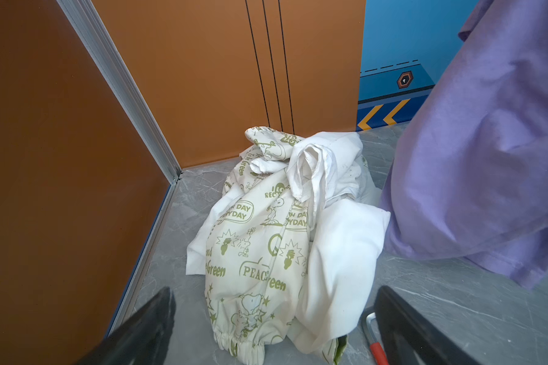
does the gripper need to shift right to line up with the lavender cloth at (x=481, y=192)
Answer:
Yes.
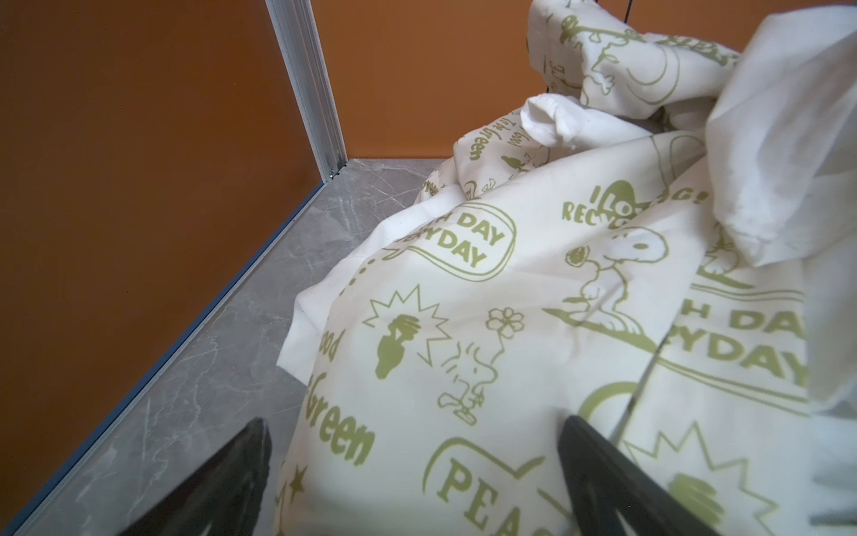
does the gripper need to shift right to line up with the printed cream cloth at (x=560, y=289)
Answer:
Yes.
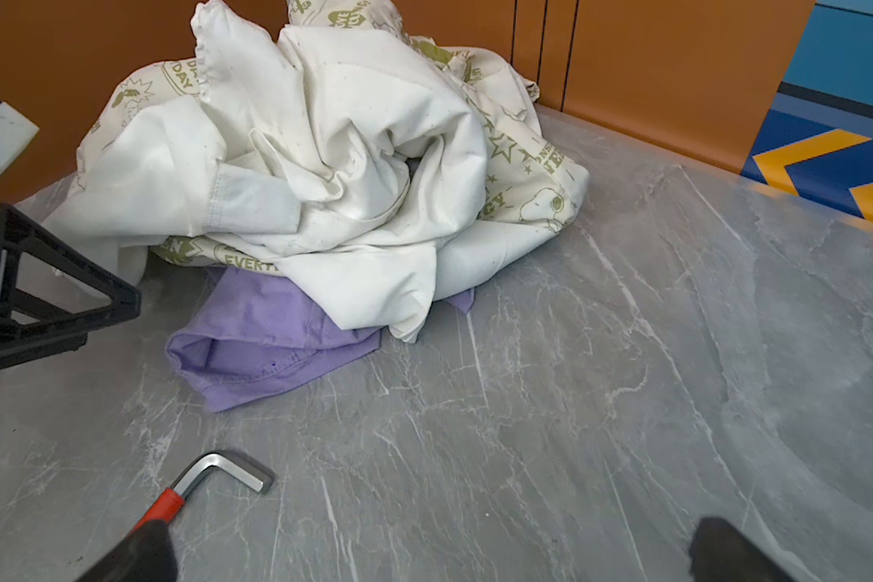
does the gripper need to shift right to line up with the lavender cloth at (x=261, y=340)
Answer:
No.
